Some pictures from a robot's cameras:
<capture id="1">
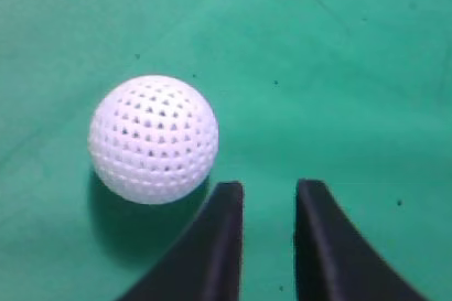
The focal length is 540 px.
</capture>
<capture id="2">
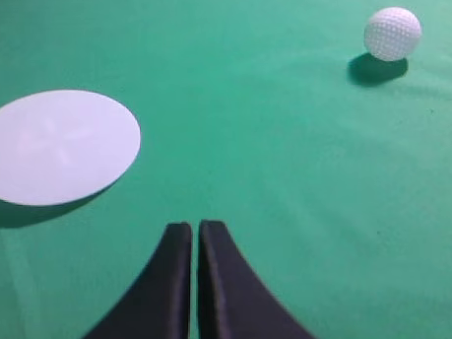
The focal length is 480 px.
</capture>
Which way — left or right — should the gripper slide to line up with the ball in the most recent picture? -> right
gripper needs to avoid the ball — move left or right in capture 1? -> right
